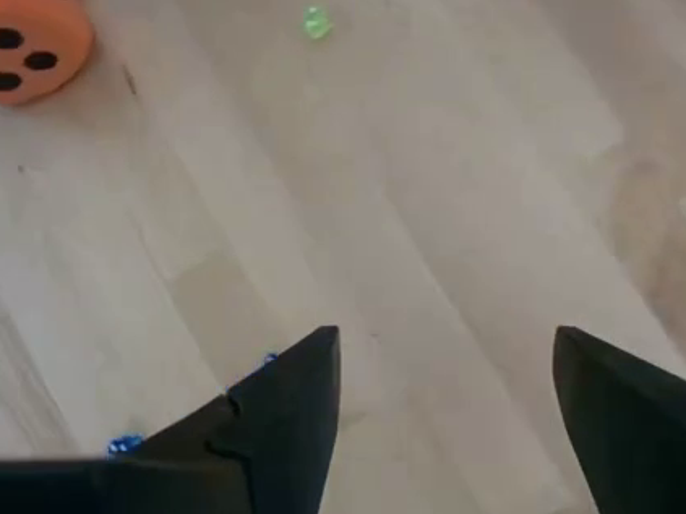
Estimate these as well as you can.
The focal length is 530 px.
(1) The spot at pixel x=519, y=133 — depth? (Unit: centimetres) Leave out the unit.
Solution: 30.2
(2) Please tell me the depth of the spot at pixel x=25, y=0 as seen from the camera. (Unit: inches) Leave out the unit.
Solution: 11.6
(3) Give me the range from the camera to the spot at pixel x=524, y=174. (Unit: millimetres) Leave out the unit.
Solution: 299
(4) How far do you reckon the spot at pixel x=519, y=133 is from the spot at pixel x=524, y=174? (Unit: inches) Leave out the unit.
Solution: 1.0
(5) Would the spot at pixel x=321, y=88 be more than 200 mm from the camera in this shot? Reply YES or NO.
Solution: YES.
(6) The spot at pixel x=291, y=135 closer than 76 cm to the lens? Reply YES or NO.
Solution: YES.
